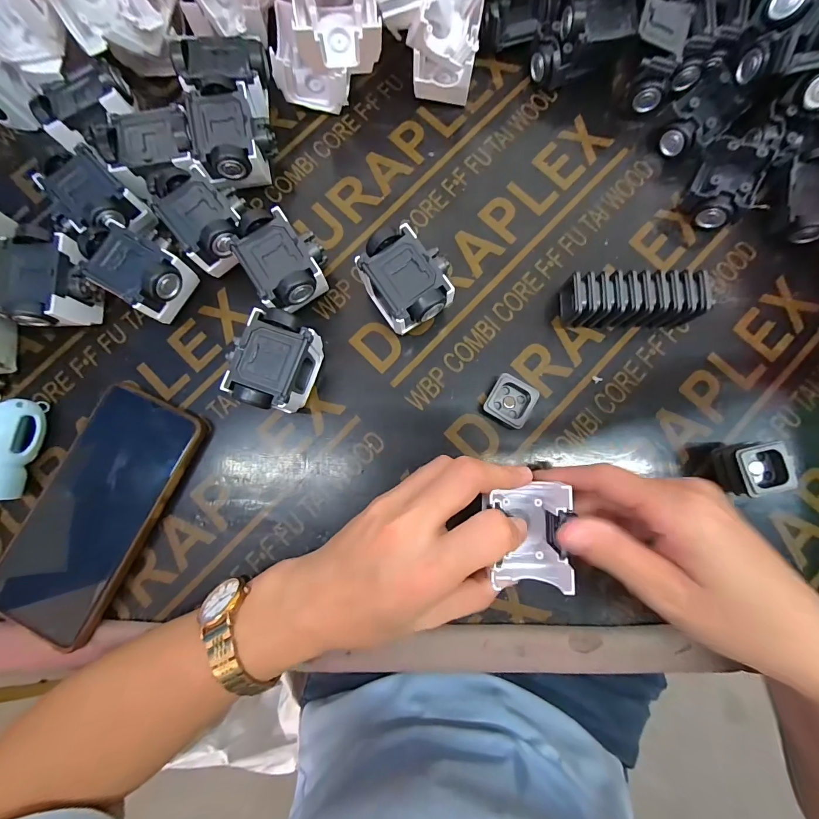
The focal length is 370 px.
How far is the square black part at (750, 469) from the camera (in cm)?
24.0
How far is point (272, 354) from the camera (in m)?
0.228
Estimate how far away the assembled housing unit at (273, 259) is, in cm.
26.0
